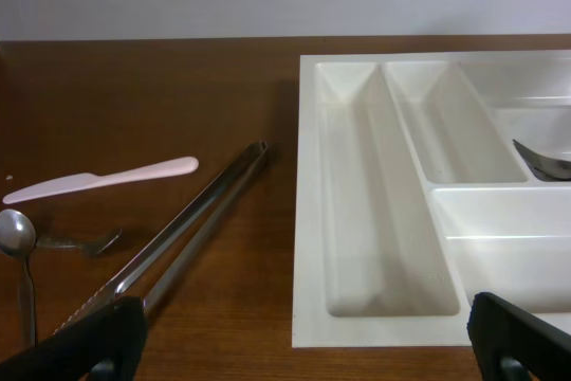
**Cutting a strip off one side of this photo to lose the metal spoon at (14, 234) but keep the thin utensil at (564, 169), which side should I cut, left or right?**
left

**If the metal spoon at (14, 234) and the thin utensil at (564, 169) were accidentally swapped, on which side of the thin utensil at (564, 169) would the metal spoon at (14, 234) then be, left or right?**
right

